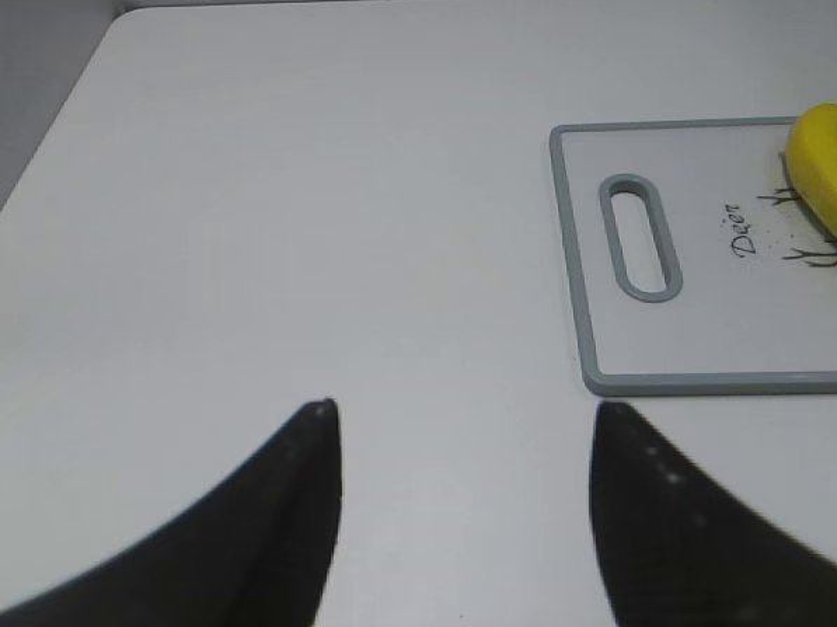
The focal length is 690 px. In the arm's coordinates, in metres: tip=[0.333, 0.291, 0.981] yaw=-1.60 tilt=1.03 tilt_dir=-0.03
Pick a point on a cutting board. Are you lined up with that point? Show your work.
Cutting board: at (574, 264)
Where the gripper would land, going straight down: below the picture
Gap right in the picture ~ 0.074 m
Gap up in the picture ~ 0.223 m
Picture right, in the arm's axes = (cos(yaw), sin(yaw)) = (cos(-1.60), sin(-1.60)) = (-0.029, -1.000)
Picture up, in the arm's axes = (-sin(yaw), cos(yaw)) = (1.000, -0.029)
Move = gap right * picture right + gap up * picture up = 0.074 * (-0.029, -1.000) + 0.223 * (1.000, -0.029) = (0.221, -0.080) m
Target = tip + move = (0.333, 0.291) + (0.221, -0.080) = (0.554, 0.211) m
Length of the move = sqrt(0.221**2 + (-0.080)**2) = 0.235 m
Lined up (within 0.02 m)? 0.235 >= 0.02, so no
